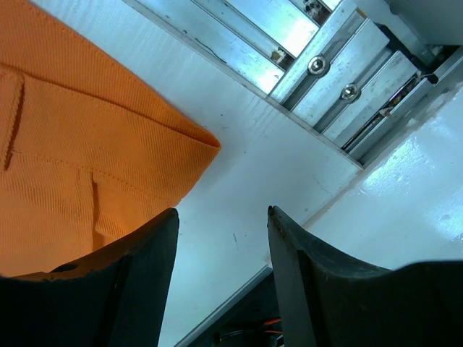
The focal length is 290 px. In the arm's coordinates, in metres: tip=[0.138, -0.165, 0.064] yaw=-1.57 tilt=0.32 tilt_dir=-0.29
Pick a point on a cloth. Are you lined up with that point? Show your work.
Cloth: pixel (98, 155)
Where the gripper would land: (218, 166)
Error right in the image ≈ -0.071 m
Error up in the image ≈ 0.016 m
Image right, in the arm's axes = (cos(yaw), sin(yaw)) = (cos(-1.57), sin(-1.57)) = (0.001, -1.000)
Image up, in the arm's axes = (-sin(yaw), cos(yaw)) = (1.000, 0.001)
Move = error right × image right + error up × image up = -0.071 × (0.001, -1.000) + 0.016 × (1.000, 0.001) = (0.016, 0.071) m
New position = tip + move = (0.138, -0.165) + (0.016, 0.071) = (0.154, -0.094) m
Length of the move = √(0.016² + 0.071²) = 0.073 m
Lined up (within 0.02 m)? 0.073 ≥ 0.02, so no
